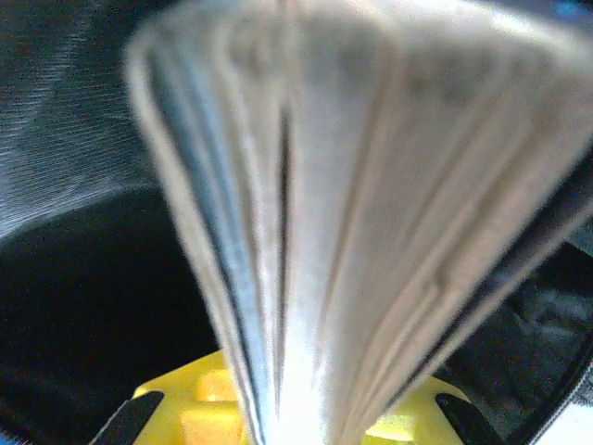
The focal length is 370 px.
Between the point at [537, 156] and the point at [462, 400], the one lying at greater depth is the point at [537, 156].
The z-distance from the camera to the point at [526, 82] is 10.7 centimetres.
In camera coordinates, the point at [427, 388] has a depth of 6.5 centimetres.
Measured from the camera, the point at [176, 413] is 5.8 centimetres away.
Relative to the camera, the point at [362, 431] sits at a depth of 6.0 centimetres.
